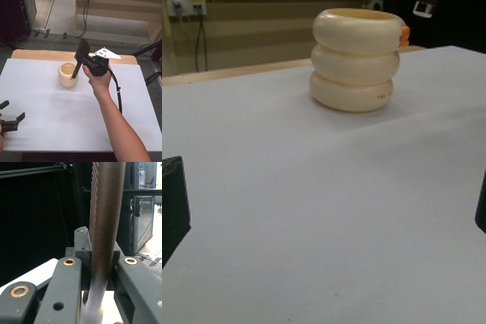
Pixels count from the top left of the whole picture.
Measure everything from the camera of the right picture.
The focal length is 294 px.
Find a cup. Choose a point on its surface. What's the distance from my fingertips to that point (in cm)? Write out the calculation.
Where the fingertips would meet: pixel (327, 167), depth ≈ 11.2 cm
Cup: pixel (355, 61), depth ≈ 30.6 cm
Forward = object depth − fingertip depth = 30.6 − 11.2 = 19.4 cm
Right of the fingertips ≈ 4.7 cm
Down from the fingertips ≈ -10.7 cm
Total distance = √(forward² + right² + down²) = √(19.4² + 4.7² + (-10.7)²) = 22.6 cm
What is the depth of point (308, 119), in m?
0.323
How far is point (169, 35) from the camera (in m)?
1.383
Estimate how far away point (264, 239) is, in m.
0.182
